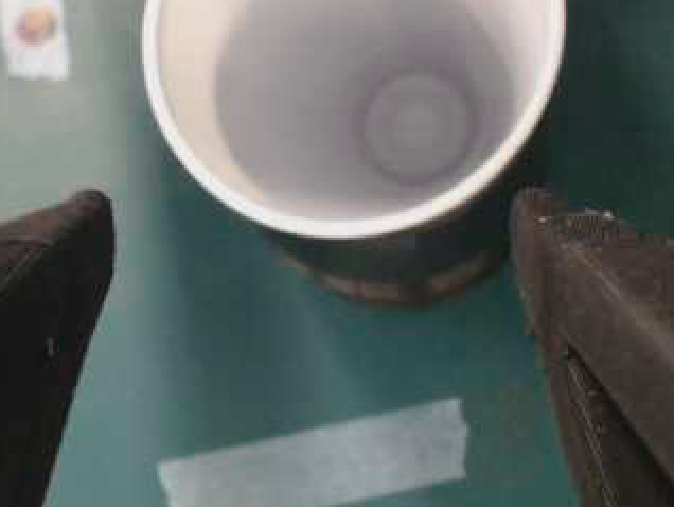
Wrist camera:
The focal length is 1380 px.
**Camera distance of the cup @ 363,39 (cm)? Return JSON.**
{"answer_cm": 31.3}

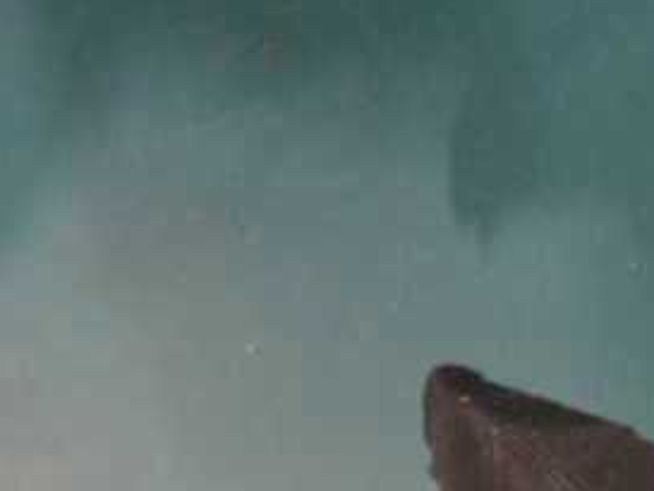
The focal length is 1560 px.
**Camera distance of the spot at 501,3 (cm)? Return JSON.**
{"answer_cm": 19.4}

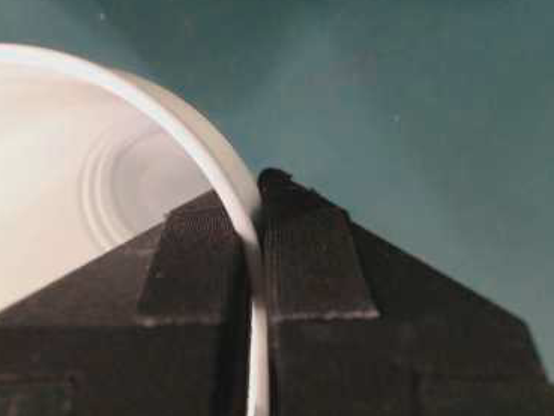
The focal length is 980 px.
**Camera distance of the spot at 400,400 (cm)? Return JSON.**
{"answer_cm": 7.9}

